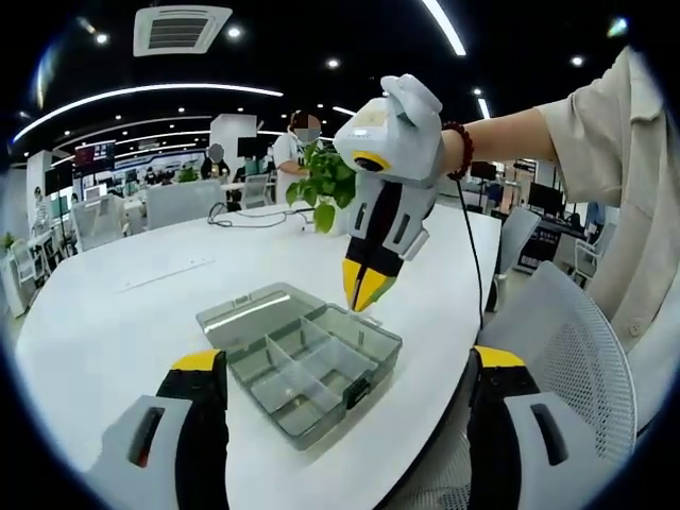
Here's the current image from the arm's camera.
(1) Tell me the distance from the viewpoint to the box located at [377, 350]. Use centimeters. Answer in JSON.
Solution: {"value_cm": 25.2}
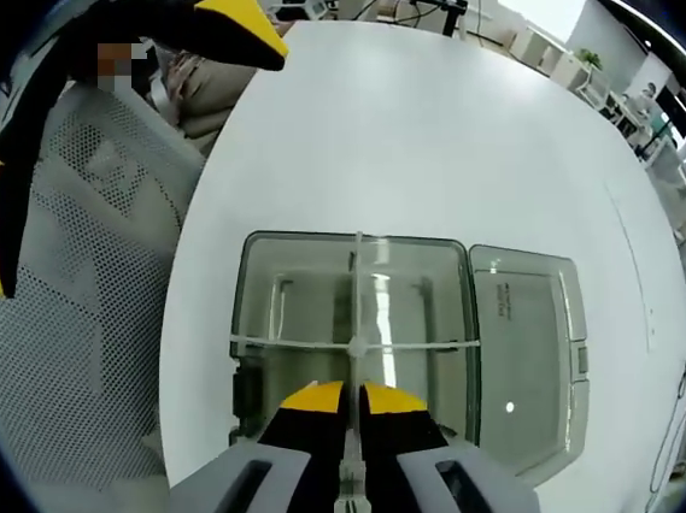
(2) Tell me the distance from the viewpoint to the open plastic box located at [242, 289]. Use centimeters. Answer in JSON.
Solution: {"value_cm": 11.4}
